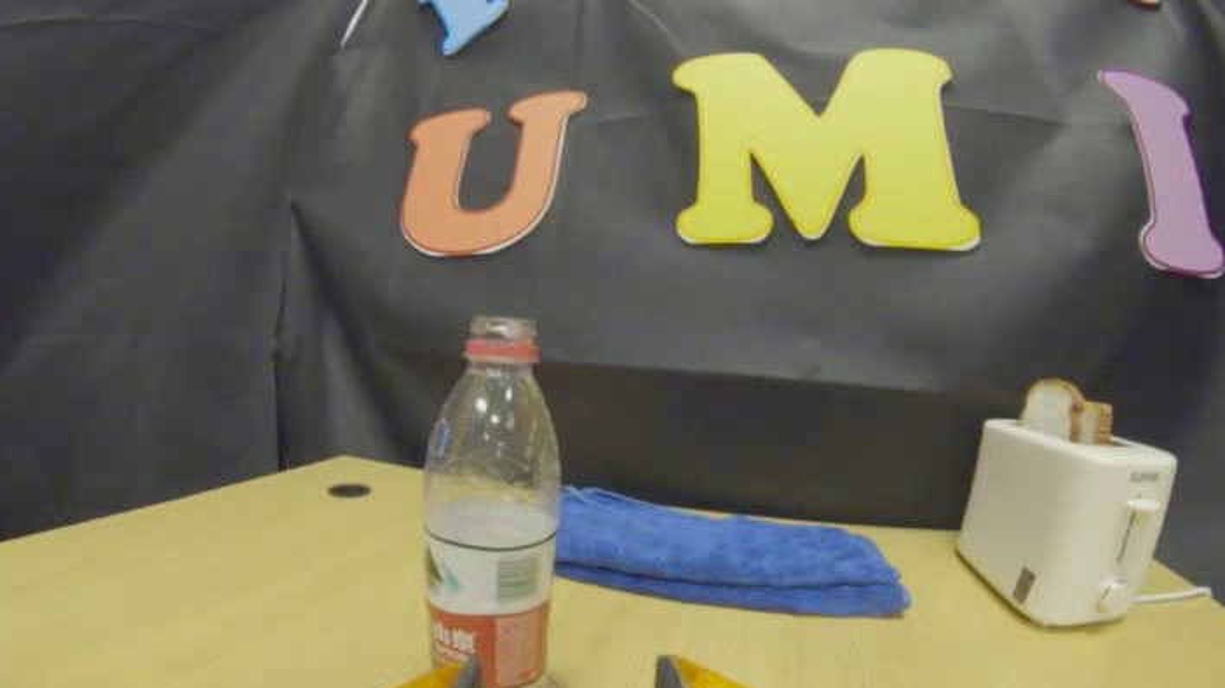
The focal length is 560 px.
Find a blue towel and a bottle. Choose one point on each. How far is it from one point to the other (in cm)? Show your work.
Blue towel: at (650, 549), depth ≈ 46.0 cm
Bottle: at (488, 462), depth ≈ 21.6 cm
Difference across the image ≈ 14.5 cm
Depth difference = 46.0 - 21.6 = 24.4 cm
Distance = √(difference across the image² + depth difference²) = √(14.5² + 24.4²) = 28.4 cm
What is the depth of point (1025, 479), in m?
0.358
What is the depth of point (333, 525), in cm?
54.5
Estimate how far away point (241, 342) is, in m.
0.821
